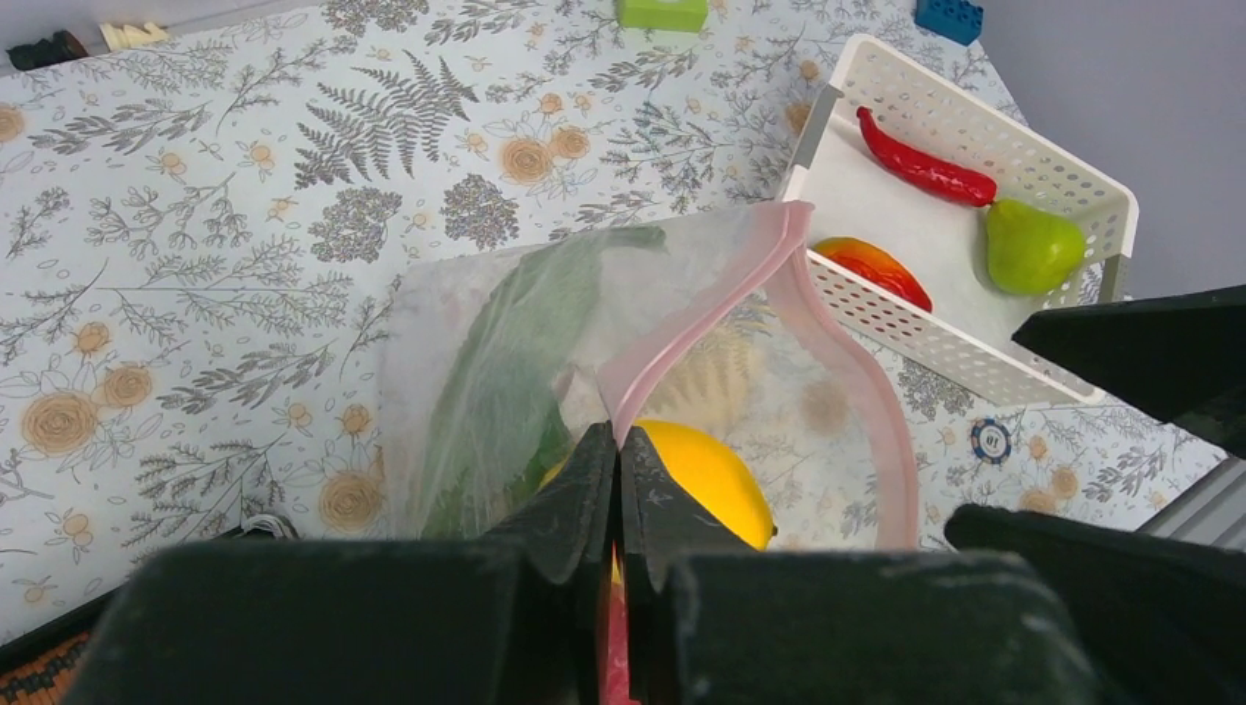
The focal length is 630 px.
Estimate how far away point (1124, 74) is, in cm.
58.3
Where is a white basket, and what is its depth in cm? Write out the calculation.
Location: (880, 212)
Opposite edges: (904, 354), (1023, 126)
Size in pixels = √((1023 - 904)² + (354 - 126)²) = 257 px
Real size ≈ 21.8 cm
Depth = focal length · real size / size in pixels = 630 · 21.8 / 257 = 53.4 cm
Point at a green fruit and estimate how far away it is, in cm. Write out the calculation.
Location: (1036, 243)
Opposite edges: (1014, 294), (1044, 211)
Size in pixels = √((1044 - 1014)² + (294 - 211)²) = 88 px
Real size ≈ 7.4 cm
Depth = focal length · real size / size in pixels = 630 · 7.4 / 88 = 53.0 cm
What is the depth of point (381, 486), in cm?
43.0
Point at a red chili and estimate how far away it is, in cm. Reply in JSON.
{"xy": [954, 182], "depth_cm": 57.0}
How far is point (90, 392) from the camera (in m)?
0.401
